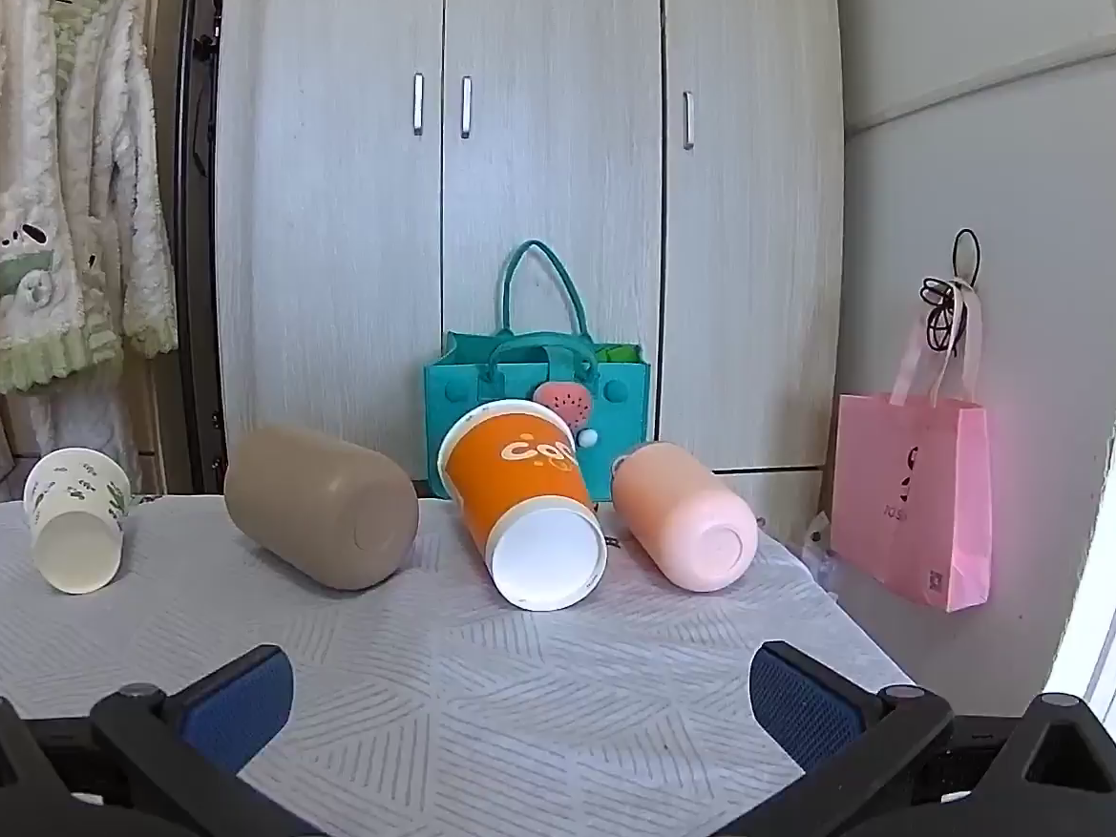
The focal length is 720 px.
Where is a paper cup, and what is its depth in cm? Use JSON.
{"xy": [507, 459], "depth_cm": 38.3}
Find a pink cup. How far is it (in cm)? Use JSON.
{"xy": [692, 524], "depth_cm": 35.9}
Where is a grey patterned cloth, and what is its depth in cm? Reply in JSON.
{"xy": [453, 718], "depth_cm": 26.6}
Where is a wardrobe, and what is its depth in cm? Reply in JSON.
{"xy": [491, 37], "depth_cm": 92.1}
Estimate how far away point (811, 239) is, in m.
1.087
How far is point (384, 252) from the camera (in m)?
1.002
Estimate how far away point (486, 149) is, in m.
0.976
